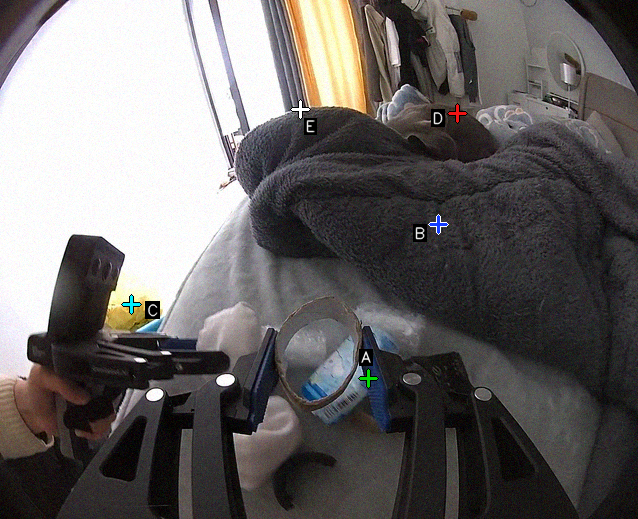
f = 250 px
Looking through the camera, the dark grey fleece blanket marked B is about 20.6cm away.
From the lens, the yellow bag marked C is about 81.8cm away.
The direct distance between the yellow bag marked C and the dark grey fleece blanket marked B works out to 111.7cm.
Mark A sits 9.7cm from the camera.
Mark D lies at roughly 35.6cm from the camera.
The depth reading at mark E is 29.9cm.
